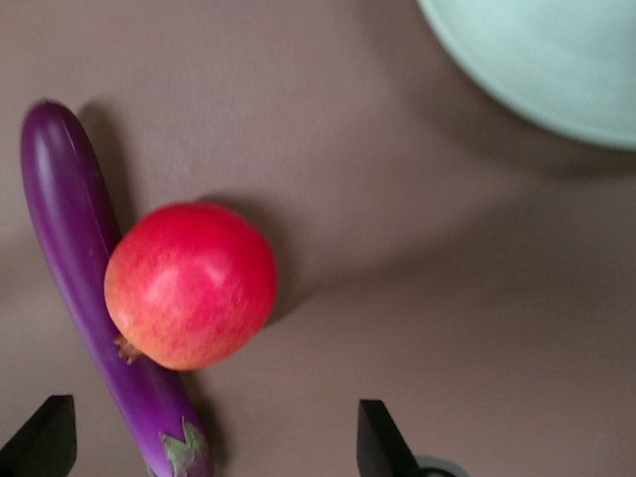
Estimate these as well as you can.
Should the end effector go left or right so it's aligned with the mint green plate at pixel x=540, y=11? It's right for the mint green plate at pixel x=540, y=11.
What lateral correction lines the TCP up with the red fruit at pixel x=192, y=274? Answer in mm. Should be 14 millimeters to the left.
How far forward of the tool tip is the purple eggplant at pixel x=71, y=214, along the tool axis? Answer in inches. The purple eggplant at pixel x=71, y=214 is 3 inches ahead.
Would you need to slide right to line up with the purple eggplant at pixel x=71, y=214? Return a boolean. False
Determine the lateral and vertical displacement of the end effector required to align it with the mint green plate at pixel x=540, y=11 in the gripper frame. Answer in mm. To center the mint green plate at pixel x=540, y=11 on the tool axis, the gripper moves 138 millimeters to the right and 150 millimeters up.
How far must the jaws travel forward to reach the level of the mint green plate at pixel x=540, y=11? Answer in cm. Looks like 6 centimeters.
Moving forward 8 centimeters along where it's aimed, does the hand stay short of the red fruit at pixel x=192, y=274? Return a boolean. False
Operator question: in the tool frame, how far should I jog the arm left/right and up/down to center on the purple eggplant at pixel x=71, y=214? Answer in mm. The in-plane displacement from the gripper axis to the purple eggplant at pixel x=71, y=214 amounts to 75 millimeters to the left and 60 millimeters up.
